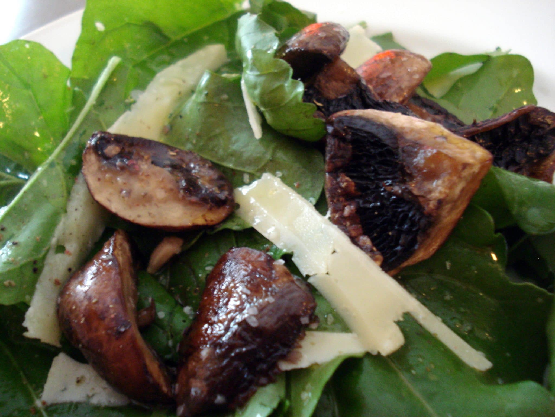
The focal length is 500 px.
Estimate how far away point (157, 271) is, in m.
0.134
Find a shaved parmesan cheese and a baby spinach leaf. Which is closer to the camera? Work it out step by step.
Shaved parmesan cheese: pixel (341, 271), depth ≈ 11.7 cm
Baby spinach leaf: pixel (237, 140), depth ≈ 14.3 cm
Depths: 11.7 < 14.3
Answer: shaved parmesan cheese
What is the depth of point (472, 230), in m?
0.123
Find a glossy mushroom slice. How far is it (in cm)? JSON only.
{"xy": [112, 324], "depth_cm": 10.9}
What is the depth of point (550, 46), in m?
0.169
